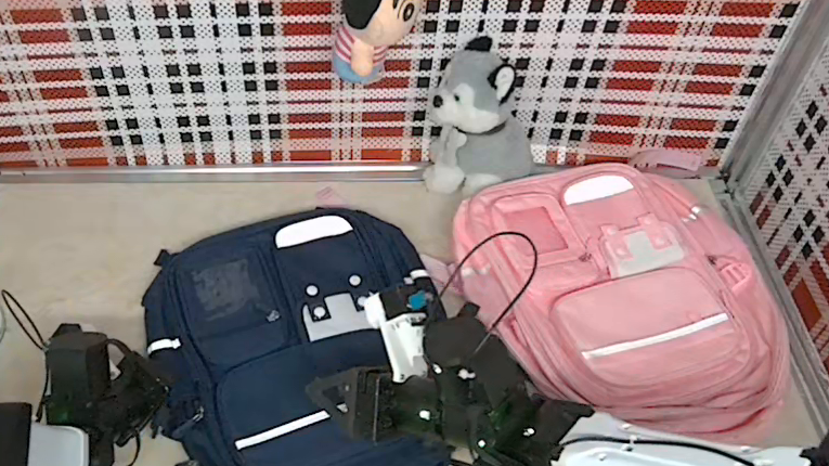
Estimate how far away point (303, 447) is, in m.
0.91
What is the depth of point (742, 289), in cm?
104.8
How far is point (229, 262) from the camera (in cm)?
107.0
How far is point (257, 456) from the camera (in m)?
0.90
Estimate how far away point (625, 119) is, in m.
1.23
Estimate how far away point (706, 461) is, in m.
0.54
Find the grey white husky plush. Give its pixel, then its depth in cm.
(477, 145), 112.8 cm
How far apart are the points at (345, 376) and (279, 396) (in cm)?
20.3
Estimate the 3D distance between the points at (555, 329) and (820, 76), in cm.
52.1
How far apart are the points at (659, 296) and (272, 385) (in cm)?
51.8
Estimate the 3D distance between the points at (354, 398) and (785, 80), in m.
0.81
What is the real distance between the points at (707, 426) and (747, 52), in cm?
54.3
